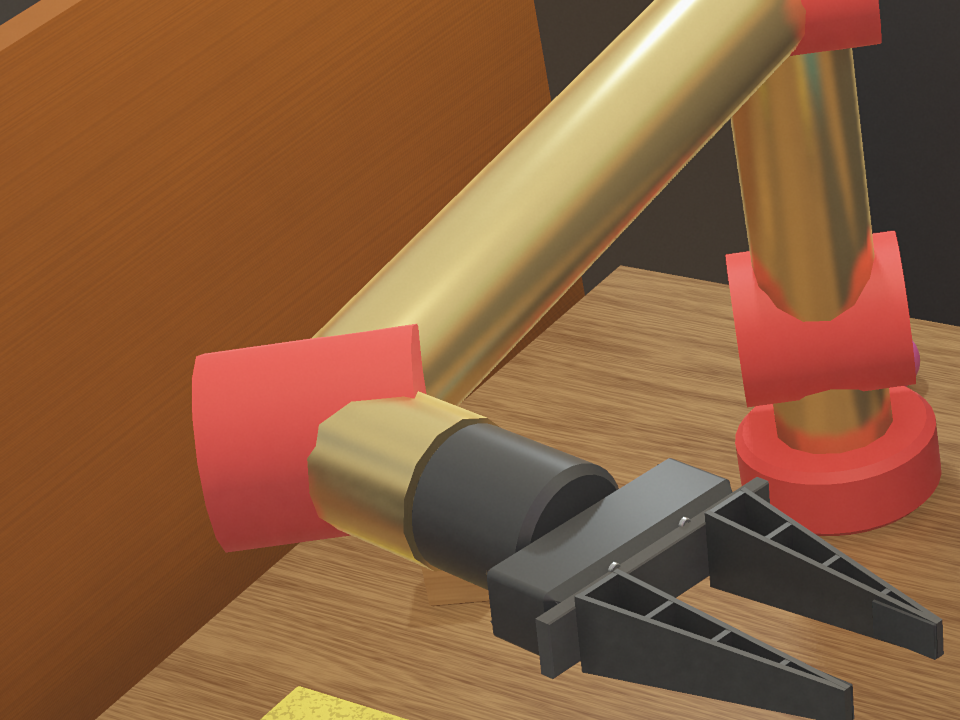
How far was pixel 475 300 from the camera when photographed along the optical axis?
3.755 feet

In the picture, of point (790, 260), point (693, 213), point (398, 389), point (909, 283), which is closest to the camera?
point (398, 389)

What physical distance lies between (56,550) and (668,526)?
0.496m

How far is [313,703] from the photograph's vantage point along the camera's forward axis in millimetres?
1363

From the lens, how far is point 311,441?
1.087 meters

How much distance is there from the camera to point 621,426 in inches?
62.08

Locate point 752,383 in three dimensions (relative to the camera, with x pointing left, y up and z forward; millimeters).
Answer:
(-123, -11, 1430)

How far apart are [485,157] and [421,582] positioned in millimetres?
282

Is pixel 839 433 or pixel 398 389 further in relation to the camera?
pixel 839 433

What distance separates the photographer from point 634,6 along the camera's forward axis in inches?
157.80

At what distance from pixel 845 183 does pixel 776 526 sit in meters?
0.377

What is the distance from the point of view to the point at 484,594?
57.40 inches

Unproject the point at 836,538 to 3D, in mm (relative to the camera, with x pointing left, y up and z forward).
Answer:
(-164, -82, 1458)

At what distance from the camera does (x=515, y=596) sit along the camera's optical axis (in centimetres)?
100.0

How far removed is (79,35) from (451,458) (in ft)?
1.402

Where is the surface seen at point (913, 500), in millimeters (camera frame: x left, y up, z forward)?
(-200, -65, 1458)

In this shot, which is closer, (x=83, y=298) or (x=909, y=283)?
(x=83, y=298)

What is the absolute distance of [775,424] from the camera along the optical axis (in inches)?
58.52

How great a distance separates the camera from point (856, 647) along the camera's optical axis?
4.534 feet

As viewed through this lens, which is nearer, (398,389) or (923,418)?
(398,389)

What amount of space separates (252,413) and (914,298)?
0.869m

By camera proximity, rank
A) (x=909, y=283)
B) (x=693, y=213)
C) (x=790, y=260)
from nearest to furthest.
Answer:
(x=790, y=260), (x=909, y=283), (x=693, y=213)

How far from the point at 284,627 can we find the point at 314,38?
289 mm
